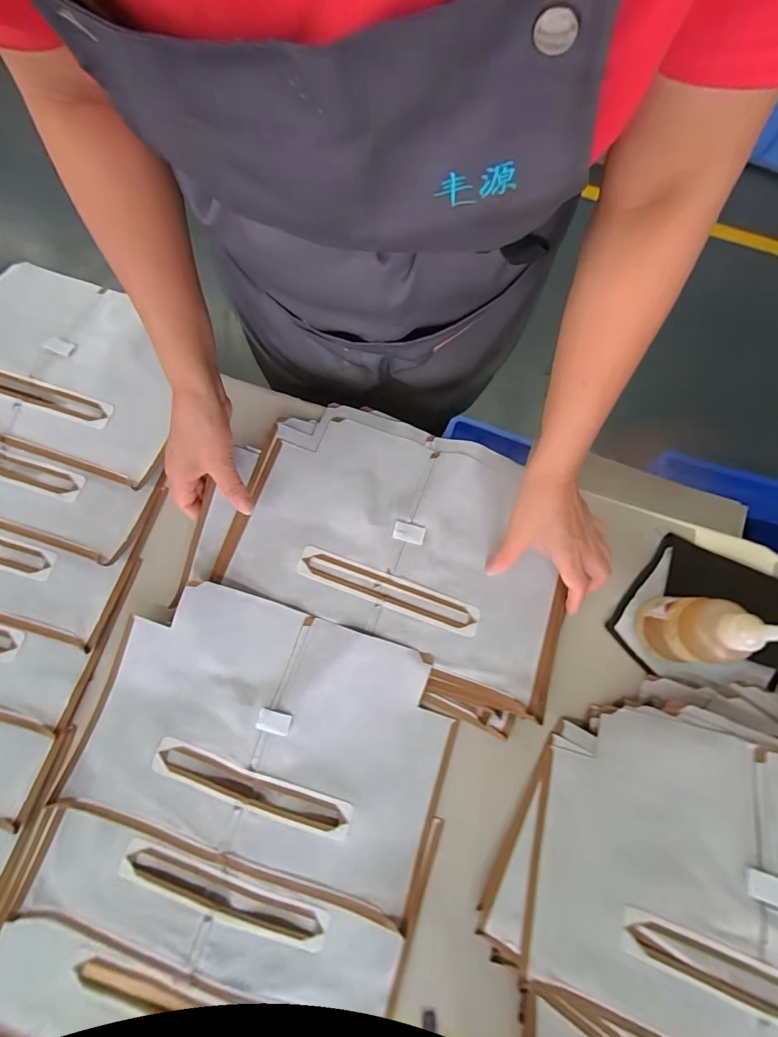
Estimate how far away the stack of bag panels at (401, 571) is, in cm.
46.7
